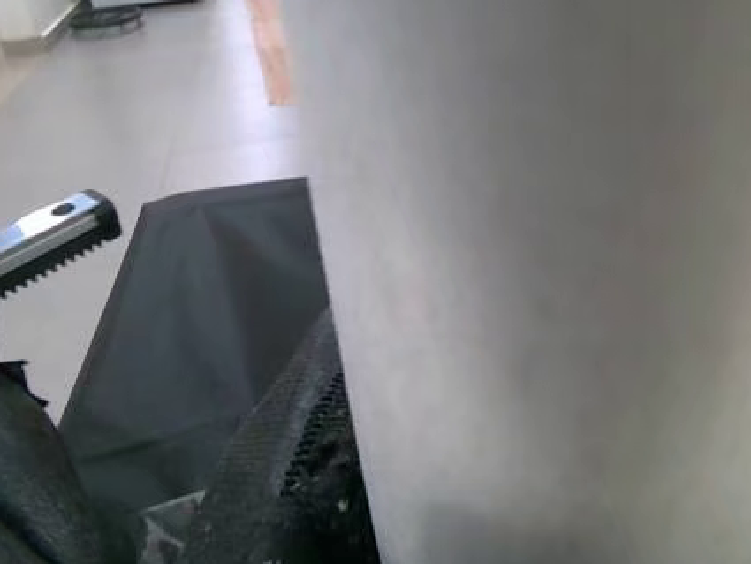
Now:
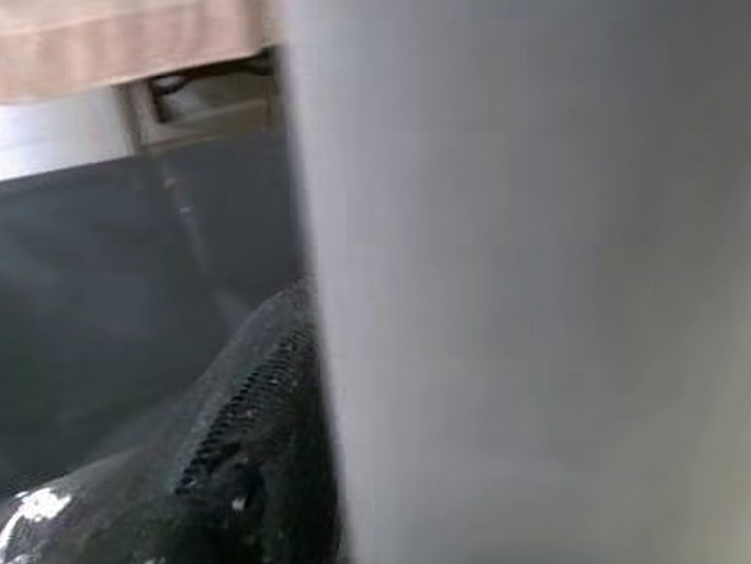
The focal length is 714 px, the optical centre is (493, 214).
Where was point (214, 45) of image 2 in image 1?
hidden
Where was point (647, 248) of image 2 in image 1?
out of view
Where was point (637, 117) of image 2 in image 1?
out of view
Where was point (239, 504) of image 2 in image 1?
on the gripper
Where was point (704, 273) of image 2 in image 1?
out of view
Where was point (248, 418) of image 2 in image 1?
on the gripper
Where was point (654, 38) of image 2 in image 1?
out of view
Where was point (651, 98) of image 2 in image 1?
out of view
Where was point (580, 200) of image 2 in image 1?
out of view
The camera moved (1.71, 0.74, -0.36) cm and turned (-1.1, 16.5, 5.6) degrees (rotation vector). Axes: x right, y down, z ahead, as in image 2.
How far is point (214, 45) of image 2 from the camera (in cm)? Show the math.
In image 1: hidden, so can't triangulate
Depth by eye ≈ 96.2 cm
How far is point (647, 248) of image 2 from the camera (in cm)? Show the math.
In image 1: out of view, so can't triangulate
Depth by eye ≈ 5.3 cm
